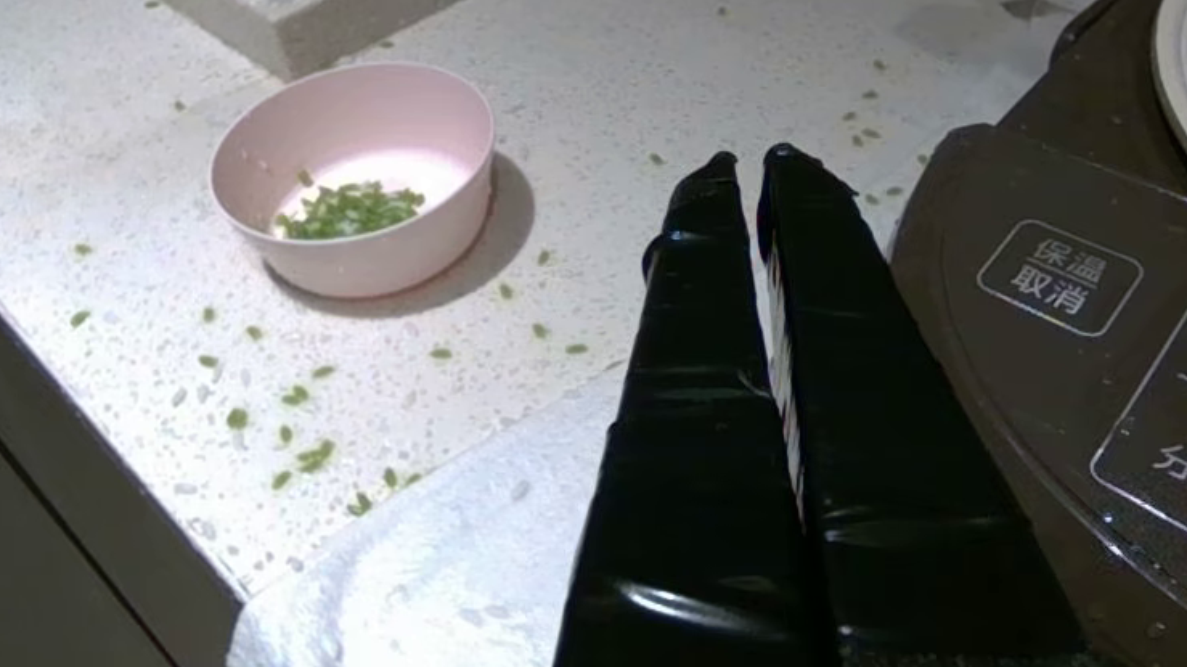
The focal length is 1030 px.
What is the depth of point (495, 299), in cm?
42.6
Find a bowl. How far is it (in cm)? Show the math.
Pixel: (368, 121)
Endpoints: (211, 180), (490, 180)
Size in pixels = 490 - 211 = 279 px
True size ≈ 12.0 cm
Distance from the camera = focal length * true size / size in pixels = 1030 * 12.0 / 279 = 44.3 cm
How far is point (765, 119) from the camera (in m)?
0.51
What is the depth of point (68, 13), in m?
0.59
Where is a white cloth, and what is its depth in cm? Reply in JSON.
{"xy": [391, 648], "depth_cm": 31.3}
